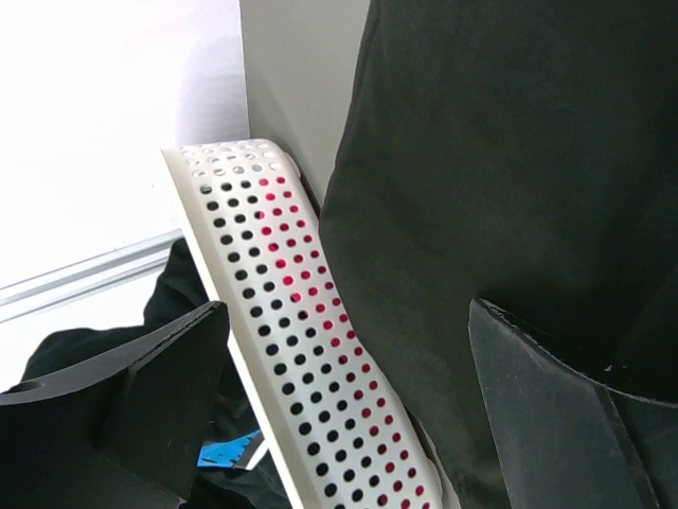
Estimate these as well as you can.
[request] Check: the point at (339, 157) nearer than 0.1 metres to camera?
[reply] no
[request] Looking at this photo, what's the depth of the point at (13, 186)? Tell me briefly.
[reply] The point at (13, 186) appears at a camera distance of 0.326 metres.
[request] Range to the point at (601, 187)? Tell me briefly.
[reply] Looking through the camera, the point at (601, 187) is about 0.091 metres away.
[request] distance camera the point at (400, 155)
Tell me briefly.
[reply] In camera coordinates, the point at (400, 155) has a depth of 0.157 metres.
